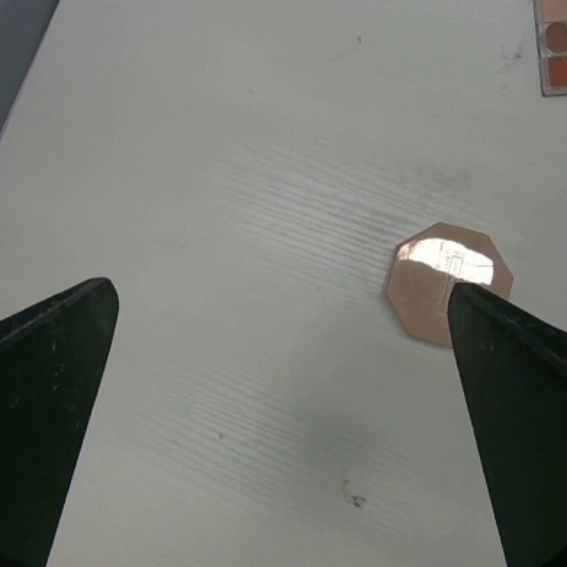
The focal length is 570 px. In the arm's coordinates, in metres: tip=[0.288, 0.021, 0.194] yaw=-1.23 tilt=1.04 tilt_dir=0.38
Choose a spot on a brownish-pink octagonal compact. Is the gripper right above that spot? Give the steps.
Brownish-pink octagonal compact: at (443, 255)
Spot straight below the gripper: (313, 306)
Offset right in the picture ~ 0.069 m
Offset up in the picture ~ 0.027 m
Picture right, in the arm's axes = (cos(yaw), sin(yaw)) = (cos(-1.23), sin(-1.23)) = (0.334, -0.942)
Picture up, in the arm's axes = (-sin(yaw), cos(yaw)) = (0.942, 0.334)
Move = offset right * picture right + offset up * picture up = 0.069 * (0.334, -0.942) + 0.027 * (0.942, 0.334) = (0.048, -0.056) m
New position = tip + move = (0.288, 0.021) + (0.048, -0.056) = (0.336, -0.035) m
Distance to move = sqrt(0.048**2 + (-0.056)**2) = 0.074 m
Lined up (within 0.02 m)? 0.074 >= 0.02, so no
